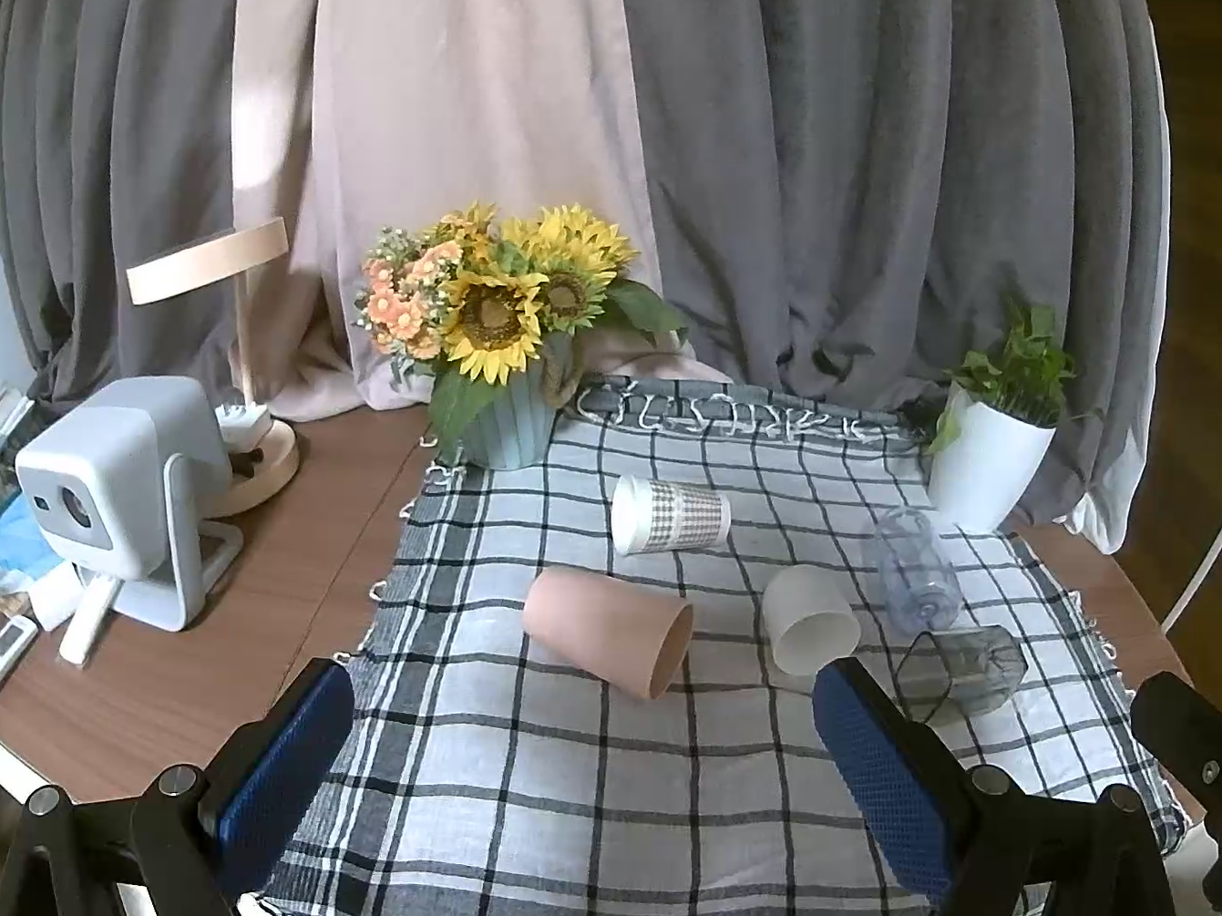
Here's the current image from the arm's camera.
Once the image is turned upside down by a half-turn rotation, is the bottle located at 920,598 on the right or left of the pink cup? left
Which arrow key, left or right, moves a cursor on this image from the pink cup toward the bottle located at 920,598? right
